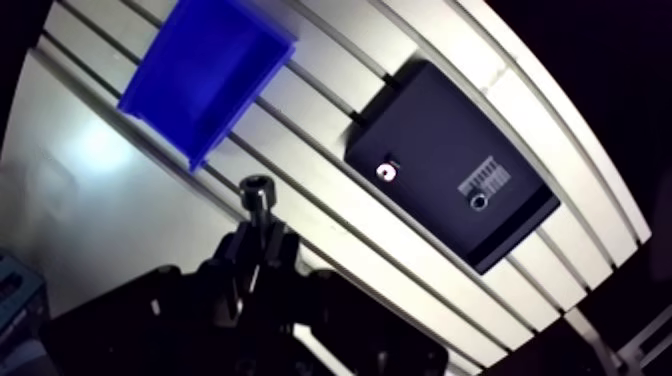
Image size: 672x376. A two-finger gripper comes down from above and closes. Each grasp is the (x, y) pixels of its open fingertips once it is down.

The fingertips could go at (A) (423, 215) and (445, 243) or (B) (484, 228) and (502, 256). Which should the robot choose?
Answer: B

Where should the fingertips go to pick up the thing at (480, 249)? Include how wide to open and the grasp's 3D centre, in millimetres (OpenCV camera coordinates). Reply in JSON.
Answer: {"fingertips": [[407, 220], [423, 205]], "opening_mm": 25, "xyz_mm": [89, 16, 406]}

